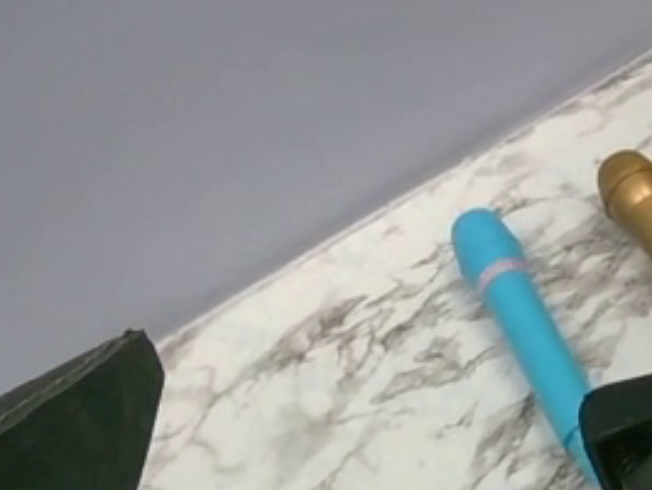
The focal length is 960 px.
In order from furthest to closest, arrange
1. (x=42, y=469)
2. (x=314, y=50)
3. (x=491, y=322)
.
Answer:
(x=314, y=50) → (x=491, y=322) → (x=42, y=469)

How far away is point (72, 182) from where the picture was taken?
0.685 m

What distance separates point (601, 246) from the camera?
66.0cm

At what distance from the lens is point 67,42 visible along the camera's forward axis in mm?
633

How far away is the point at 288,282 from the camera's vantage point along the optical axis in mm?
763

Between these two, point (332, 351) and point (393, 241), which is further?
point (393, 241)

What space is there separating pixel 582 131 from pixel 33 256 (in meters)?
0.421

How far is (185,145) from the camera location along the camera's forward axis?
699 mm

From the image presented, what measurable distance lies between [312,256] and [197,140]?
0.137m

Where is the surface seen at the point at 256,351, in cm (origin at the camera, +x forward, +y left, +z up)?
(72.3, 4.9, -7.8)

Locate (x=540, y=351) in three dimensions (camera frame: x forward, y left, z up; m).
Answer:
(0.574, -0.131, -0.065)

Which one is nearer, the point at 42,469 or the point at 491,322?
the point at 42,469

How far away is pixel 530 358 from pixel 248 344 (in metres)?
0.239

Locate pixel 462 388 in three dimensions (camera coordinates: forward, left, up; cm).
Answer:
(62.1, -8.9, -9.3)

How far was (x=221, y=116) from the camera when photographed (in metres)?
0.697

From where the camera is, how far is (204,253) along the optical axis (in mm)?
752

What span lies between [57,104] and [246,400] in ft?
0.770

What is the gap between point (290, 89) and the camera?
705 mm

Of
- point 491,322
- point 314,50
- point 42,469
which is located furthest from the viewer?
point 314,50

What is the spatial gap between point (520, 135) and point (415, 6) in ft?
0.491

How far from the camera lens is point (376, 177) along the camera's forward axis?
0.773 meters

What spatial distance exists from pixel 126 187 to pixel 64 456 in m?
0.590
